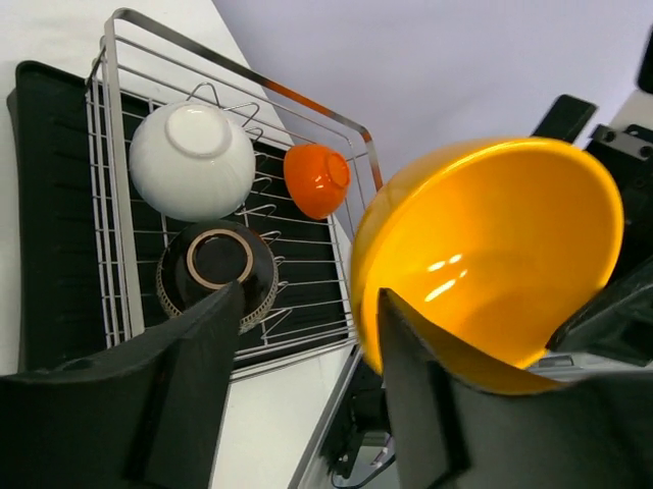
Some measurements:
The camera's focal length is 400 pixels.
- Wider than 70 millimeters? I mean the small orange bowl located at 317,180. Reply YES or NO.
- YES
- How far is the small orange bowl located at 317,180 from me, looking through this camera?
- 549 millimeters
